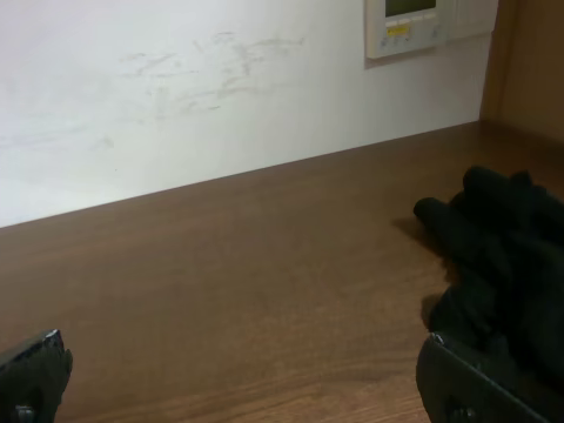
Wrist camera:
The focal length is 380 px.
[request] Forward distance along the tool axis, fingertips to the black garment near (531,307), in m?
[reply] 0.138
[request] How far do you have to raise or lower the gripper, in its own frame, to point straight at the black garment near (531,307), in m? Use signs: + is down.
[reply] 0.097
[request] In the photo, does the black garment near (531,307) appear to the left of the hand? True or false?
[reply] False
